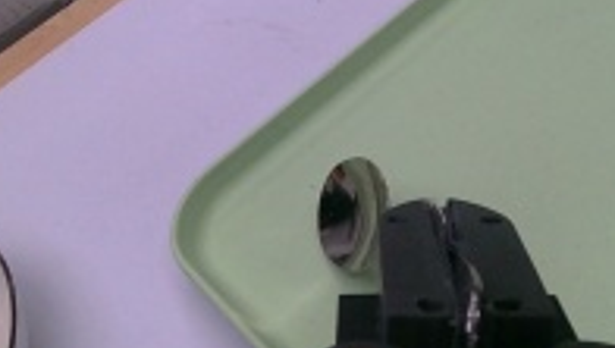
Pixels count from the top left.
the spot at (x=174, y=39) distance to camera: 0.38 metres
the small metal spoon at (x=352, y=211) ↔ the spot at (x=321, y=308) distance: 0.03 metres
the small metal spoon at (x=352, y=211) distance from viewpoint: 0.21 metres
